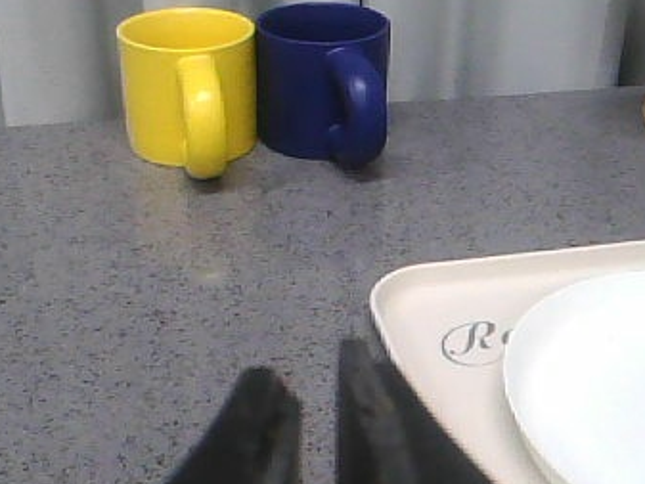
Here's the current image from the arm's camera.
What's the distance between the yellow mug @ (188, 58) and the blue mug @ (324, 52)? 0.08m
Set the gripper width for the yellow mug @ (188, 58): how wide is it? 0.08m
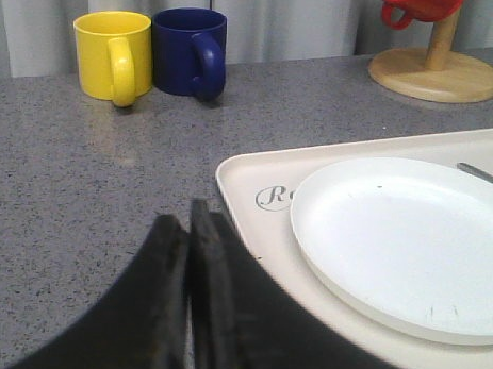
What's the distance between the blue mug @ (187, 35) and the yellow mug @ (112, 38)? 0.08m
